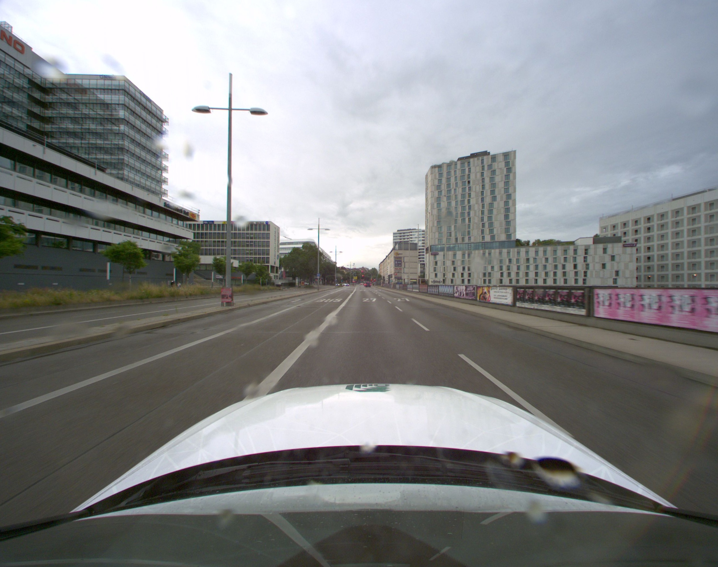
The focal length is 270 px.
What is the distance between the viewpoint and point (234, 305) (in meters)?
17.1

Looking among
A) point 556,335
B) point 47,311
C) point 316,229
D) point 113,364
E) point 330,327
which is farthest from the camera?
point 316,229

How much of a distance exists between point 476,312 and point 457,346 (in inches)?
269

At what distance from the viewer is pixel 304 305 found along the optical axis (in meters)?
19.5

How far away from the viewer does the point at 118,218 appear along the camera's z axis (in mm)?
42498

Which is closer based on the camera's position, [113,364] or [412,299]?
[113,364]

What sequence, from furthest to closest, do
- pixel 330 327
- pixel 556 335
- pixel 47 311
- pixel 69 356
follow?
pixel 47 311
pixel 330 327
pixel 556 335
pixel 69 356

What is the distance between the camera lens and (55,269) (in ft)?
118

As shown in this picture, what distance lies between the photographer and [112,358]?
224 inches

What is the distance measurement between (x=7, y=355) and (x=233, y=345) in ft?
14.2

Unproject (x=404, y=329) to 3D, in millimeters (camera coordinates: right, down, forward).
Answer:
(1295, 1512, 8632)

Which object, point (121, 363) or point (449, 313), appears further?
point (449, 313)

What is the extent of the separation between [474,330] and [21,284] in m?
50.5

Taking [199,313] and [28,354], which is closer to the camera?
[28,354]

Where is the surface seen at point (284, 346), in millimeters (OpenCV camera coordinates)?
(-1936, 1562, 6551)

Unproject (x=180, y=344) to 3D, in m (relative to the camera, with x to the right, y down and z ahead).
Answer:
(-4.73, 1.60, 6.92)

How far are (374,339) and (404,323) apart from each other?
3.01 m

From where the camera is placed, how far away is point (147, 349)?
6521mm

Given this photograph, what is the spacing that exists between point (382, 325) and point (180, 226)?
63.4 meters

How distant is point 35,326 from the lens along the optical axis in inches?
438

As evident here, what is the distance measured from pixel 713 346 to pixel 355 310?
12305mm

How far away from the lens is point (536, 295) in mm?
10764

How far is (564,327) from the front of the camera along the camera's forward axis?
8001mm
